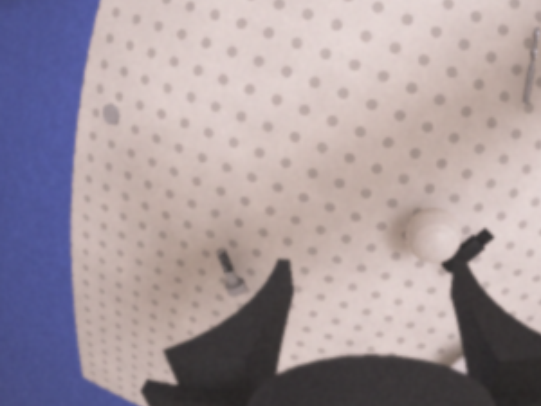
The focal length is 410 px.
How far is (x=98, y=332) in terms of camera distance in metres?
0.474

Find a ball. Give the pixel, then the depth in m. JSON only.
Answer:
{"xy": [433, 235], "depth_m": 0.270}

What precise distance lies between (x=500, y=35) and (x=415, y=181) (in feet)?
0.423

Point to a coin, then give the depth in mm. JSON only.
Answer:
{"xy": [110, 114], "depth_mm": 336}

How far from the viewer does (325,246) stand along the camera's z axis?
13.38 inches

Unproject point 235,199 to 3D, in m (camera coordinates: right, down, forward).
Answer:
(-0.030, -0.003, 0.341)

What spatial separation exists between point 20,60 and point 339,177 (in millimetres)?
1695

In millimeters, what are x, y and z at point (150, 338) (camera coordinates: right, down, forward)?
(-145, 156, 449)

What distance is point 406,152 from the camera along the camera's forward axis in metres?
0.289

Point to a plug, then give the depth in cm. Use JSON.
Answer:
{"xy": [469, 248], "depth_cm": 30.1}

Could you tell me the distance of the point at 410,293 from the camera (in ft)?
1.120

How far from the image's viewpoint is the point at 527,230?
11.43 inches

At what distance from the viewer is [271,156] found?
31.7cm

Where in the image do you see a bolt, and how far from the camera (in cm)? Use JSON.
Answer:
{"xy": [233, 278], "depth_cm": 36.1}

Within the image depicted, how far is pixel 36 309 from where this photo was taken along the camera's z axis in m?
2.085

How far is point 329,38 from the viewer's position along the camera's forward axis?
0.883 ft
